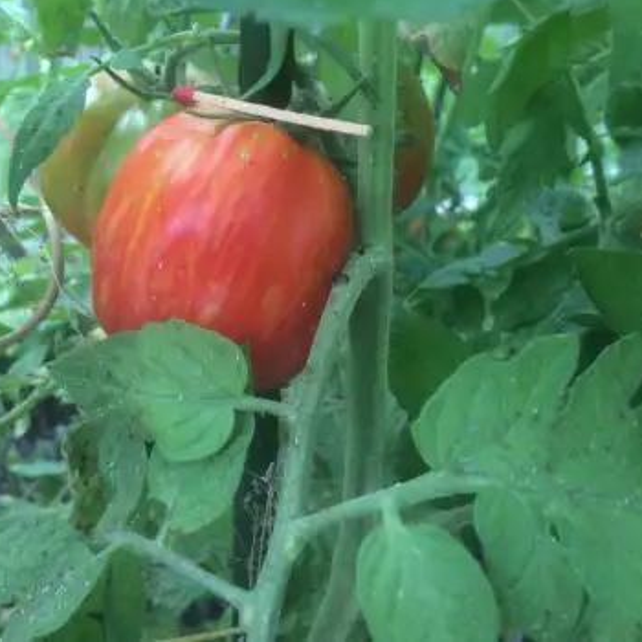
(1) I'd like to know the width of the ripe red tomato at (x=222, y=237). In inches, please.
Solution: 2.3 inches
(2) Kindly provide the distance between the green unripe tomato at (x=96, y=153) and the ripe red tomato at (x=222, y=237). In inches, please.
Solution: 3.5 inches
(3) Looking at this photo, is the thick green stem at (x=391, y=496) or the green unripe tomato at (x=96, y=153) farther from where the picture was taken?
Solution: the green unripe tomato
